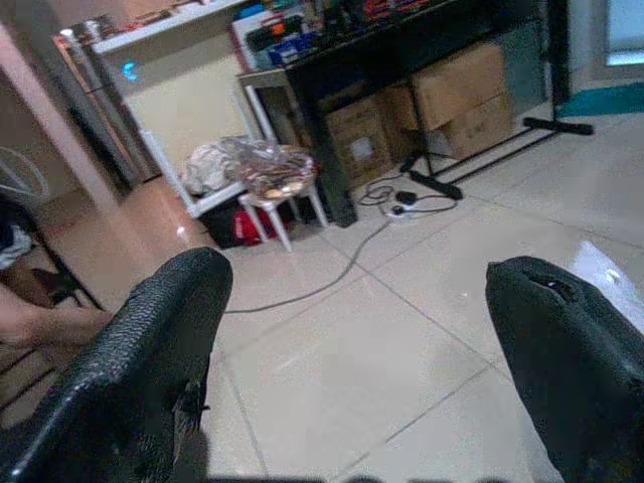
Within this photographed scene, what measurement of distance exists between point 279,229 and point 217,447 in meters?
0.865

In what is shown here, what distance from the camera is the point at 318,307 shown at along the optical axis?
1367 millimetres

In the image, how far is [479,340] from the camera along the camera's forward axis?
1.040 meters

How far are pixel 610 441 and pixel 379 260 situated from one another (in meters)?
1.410

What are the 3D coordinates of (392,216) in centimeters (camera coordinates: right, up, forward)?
(25.6, 9.8, 166.1)

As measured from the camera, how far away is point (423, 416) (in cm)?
92.5

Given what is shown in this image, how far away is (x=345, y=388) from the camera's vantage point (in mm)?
1054

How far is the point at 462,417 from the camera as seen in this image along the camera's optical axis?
89.3 cm

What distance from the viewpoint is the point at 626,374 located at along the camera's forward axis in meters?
0.061

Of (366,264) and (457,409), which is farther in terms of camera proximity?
(366,264)

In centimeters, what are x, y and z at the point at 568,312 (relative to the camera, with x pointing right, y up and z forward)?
(4.1, -1.2, 7.2)

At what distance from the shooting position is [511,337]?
9.1 centimetres

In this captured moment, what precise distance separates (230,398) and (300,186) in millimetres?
811

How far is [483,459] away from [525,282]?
88.0 cm

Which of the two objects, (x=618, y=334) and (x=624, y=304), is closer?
(x=618, y=334)

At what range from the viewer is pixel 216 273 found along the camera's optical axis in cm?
8.8

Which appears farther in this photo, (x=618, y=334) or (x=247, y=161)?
(x=247, y=161)

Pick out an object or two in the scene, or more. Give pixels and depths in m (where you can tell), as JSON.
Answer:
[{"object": "dark bench", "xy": [403, 40]}, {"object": "small white stool", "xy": [277, 201], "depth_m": 1.642}, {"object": "cable", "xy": [347, 269]}]
